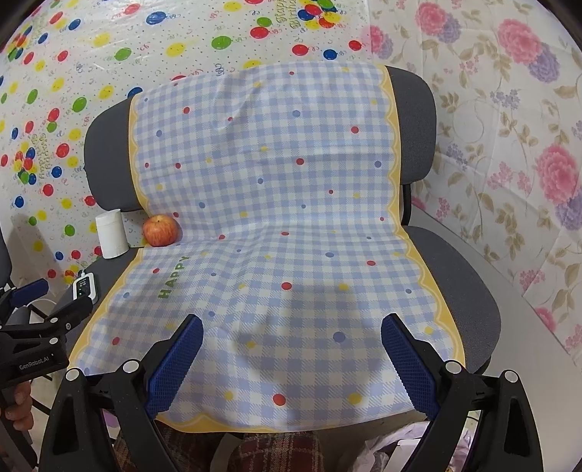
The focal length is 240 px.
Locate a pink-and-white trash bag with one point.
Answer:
(387, 459)

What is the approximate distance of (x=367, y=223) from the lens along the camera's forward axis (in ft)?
1.60

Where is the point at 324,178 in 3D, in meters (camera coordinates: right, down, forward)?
(0.068, -0.118, 0.473)

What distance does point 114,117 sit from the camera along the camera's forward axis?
39.2 cm

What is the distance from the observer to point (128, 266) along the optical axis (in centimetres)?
42.2

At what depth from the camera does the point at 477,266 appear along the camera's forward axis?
458mm

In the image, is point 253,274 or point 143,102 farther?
point 143,102

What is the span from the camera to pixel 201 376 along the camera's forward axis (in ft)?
0.75

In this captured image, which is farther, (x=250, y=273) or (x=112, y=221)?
(x=112, y=221)

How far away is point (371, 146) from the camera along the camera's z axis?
1.421ft

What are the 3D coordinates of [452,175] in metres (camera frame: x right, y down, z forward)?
(0.409, -0.162, 0.485)

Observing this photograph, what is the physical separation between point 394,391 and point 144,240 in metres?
0.78

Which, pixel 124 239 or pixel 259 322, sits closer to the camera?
pixel 259 322

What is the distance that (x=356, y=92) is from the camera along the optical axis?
40.3cm

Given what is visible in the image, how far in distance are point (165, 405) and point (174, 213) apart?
504 mm

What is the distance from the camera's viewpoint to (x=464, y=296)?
0.939 ft

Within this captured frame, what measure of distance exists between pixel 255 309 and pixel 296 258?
12.7cm

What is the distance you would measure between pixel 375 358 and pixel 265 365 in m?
0.13
